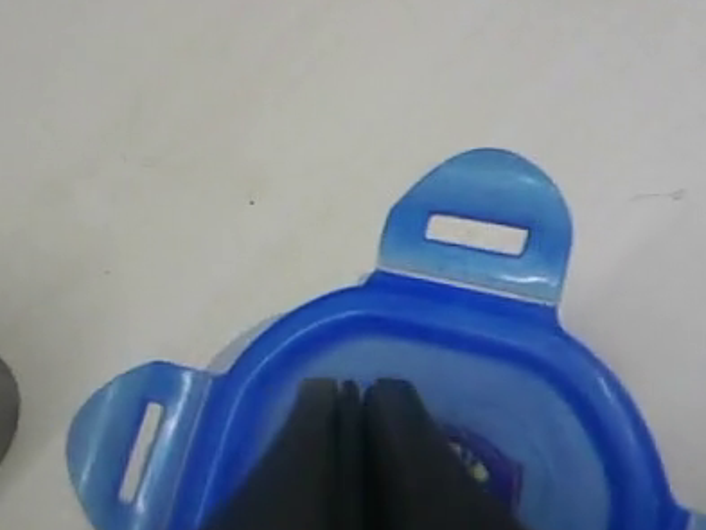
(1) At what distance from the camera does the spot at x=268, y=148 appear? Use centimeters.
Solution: 39.9 centimeters
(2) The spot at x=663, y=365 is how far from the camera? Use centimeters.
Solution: 32.0 centimeters
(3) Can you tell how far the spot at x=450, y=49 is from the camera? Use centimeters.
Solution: 38.2 centimeters
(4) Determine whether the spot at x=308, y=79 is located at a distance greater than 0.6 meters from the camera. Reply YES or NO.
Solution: NO
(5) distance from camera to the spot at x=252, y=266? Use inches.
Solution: 15.2 inches
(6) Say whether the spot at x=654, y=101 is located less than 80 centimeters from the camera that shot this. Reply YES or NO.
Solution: YES
